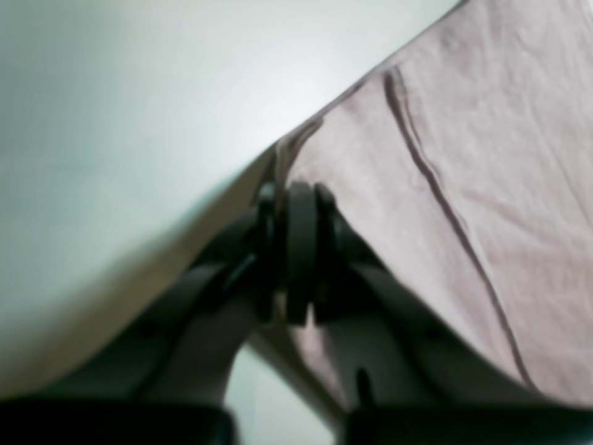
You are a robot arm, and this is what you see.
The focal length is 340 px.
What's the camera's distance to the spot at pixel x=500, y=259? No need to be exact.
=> 0.23 m, roughly.
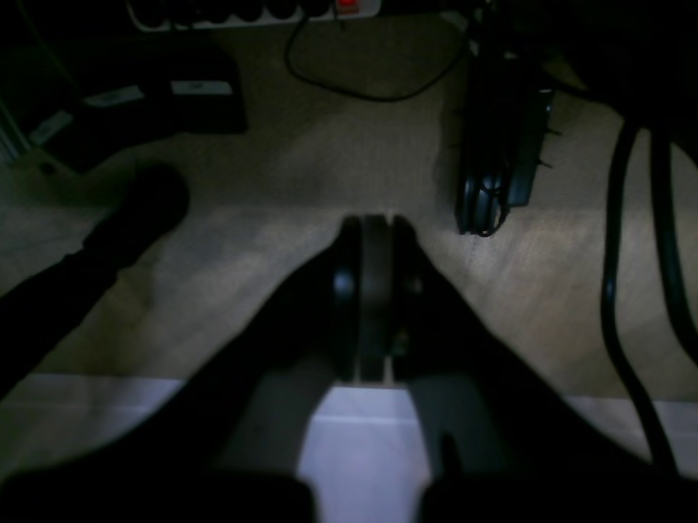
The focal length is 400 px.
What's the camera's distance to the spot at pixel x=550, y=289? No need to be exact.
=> 0.76 m, roughly.
